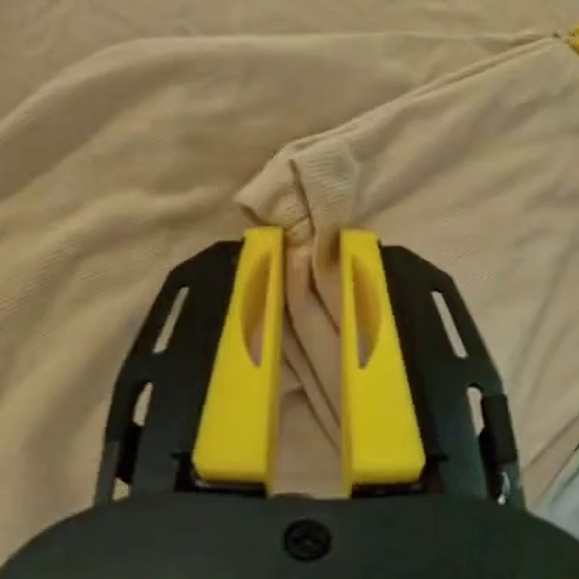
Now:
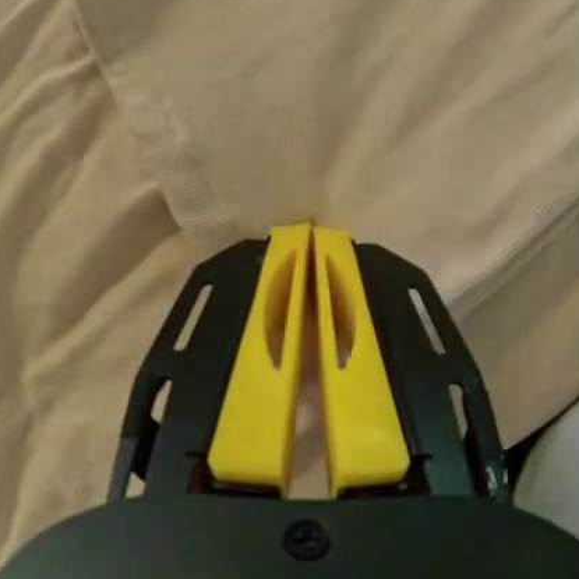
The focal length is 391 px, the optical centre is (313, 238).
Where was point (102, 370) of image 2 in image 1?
hidden
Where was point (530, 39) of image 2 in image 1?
[558, 285]
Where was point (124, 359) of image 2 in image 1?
hidden
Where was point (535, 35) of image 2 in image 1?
[561, 281]
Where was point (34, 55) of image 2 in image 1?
[106, 159]
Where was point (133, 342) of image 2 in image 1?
hidden
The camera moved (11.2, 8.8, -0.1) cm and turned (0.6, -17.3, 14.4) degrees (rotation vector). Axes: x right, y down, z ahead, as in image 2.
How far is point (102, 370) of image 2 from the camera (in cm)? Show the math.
Match in image 1: hidden, so can't triangulate
Estimated depth: about 15.4 cm
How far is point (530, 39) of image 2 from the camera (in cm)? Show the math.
Match in image 1: (558, 285)
Lens distortion: too large to triangulate
Estimated depth: about 17.1 cm
